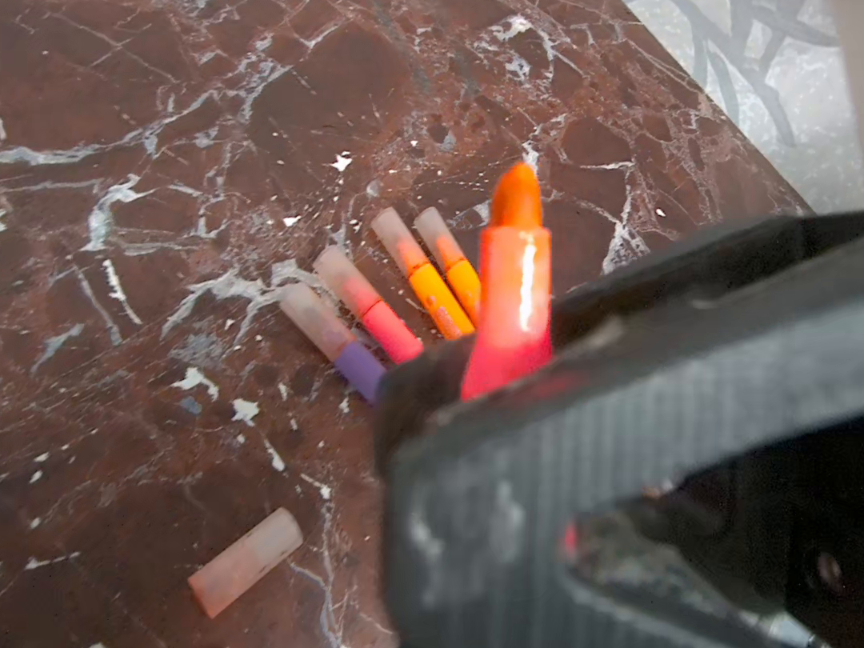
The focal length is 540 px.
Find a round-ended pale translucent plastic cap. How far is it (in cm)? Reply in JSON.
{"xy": [388, 223], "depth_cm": 29.2}
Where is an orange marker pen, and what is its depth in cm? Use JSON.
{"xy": [446, 313], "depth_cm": 27.8}
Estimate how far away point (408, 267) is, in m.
0.29
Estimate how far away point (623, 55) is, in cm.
52.4
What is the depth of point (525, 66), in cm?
44.2
